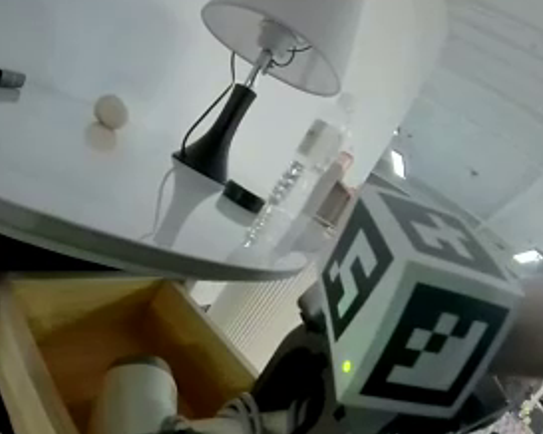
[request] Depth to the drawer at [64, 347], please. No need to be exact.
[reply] Around 0.26 m.
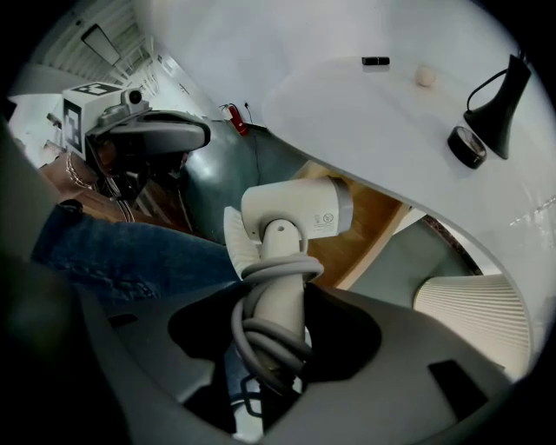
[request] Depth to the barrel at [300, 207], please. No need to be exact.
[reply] Around 0.12 m.
